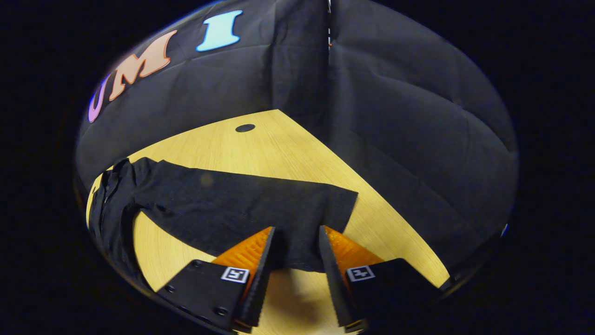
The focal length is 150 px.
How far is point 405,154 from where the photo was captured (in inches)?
18.25

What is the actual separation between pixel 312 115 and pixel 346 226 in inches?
25.29

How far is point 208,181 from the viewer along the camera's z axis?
20.6 centimetres

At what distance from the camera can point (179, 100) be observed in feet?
1.133

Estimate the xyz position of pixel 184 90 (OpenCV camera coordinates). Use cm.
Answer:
(-37.7, -35.6, 33.1)

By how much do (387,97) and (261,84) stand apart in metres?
0.467

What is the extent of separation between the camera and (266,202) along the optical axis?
18.2 cm

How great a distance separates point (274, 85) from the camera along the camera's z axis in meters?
0.466

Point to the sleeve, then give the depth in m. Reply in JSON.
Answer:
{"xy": [260, 209], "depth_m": 0.174}

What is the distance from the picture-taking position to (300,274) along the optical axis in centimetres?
11.6

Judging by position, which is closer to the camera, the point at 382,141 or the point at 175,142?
the point at 175,142

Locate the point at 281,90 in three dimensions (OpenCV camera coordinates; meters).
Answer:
(-0.046, -0.400, 0.491)

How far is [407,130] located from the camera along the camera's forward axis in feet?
1.353

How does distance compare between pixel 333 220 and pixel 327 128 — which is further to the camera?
pixel 327 128

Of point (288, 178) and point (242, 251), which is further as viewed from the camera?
point (288, 178)

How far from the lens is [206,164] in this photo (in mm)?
253

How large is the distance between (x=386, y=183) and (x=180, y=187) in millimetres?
727

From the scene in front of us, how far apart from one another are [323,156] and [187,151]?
1.023 ft
